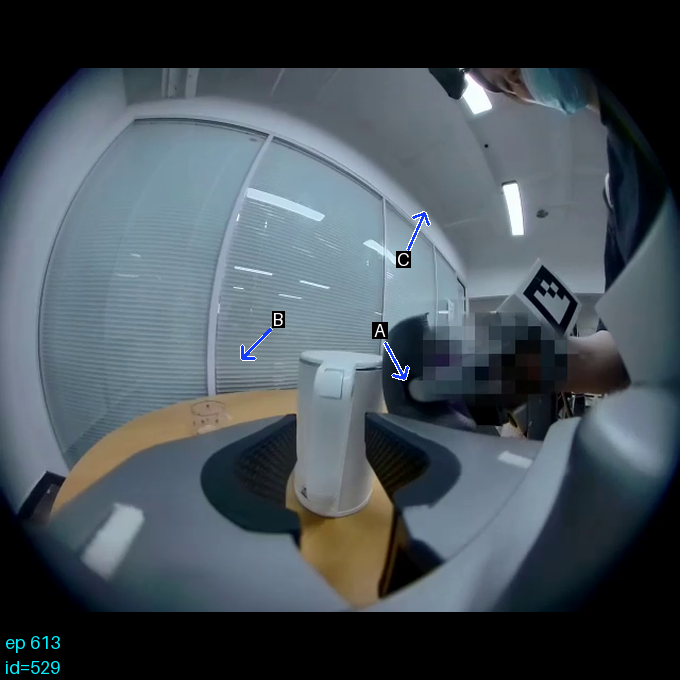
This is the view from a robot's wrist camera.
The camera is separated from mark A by 144 millimeters.
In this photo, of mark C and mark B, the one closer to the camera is mark B.
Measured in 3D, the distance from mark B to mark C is 2690 millimeters.
